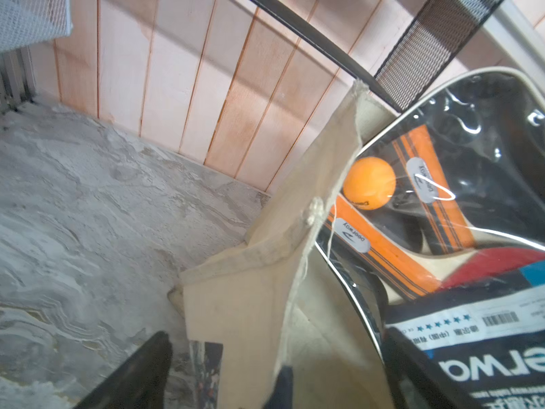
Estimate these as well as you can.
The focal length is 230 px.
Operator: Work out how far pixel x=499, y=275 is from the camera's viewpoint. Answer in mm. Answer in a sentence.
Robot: Pixel x=499, y=275 is at a depth of 138mm.
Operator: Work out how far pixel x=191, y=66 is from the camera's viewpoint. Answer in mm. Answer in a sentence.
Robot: Pixel x=191, y=66 is at a depth of 350mm.
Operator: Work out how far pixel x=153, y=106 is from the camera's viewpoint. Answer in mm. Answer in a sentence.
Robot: Pixel x=153, y=106 is at a depth of 385mm.
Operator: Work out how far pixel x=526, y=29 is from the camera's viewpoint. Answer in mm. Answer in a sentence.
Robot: Pixel x=526, y=29 is at a depth of 269mm.
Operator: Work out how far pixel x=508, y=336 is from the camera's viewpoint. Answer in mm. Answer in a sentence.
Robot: Pixel x=508, y=336 is at a depth of 129mm.
